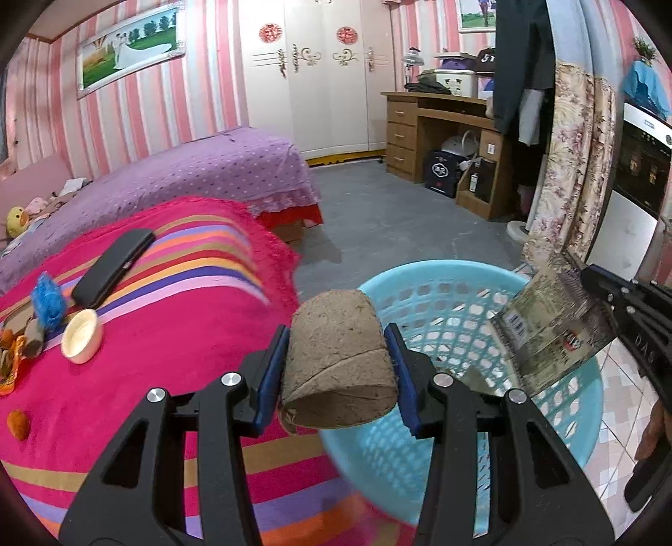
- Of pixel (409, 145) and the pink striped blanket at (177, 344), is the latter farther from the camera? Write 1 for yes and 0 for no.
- 0
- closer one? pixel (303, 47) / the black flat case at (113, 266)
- The black flat case at (113, 266) is closer.
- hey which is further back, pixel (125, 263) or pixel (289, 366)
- Looks like pixel (125, 263).
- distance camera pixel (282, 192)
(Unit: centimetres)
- Approximately 101 cm.
